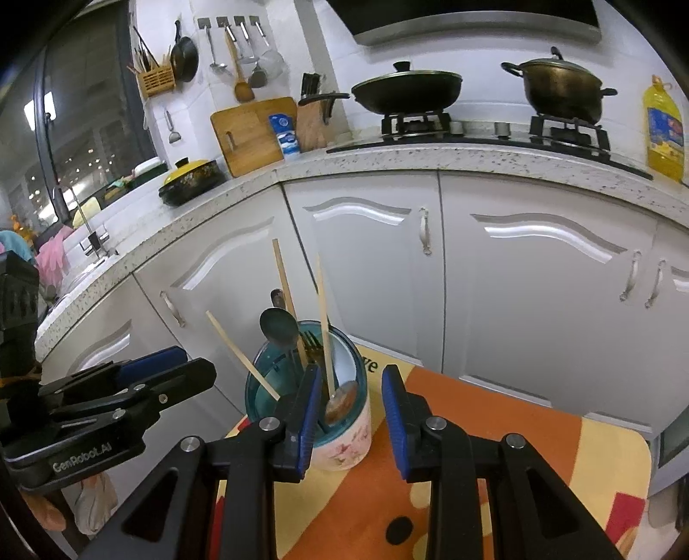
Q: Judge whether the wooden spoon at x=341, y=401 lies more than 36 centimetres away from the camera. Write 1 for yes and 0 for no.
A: 0
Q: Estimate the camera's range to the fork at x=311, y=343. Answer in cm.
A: 27.0
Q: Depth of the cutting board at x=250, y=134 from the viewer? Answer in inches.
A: 31.3
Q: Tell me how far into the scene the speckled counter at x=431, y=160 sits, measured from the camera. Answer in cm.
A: 39.6
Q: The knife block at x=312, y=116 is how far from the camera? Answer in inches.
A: 32.2
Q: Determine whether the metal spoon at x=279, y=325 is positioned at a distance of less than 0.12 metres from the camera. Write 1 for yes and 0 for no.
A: 0
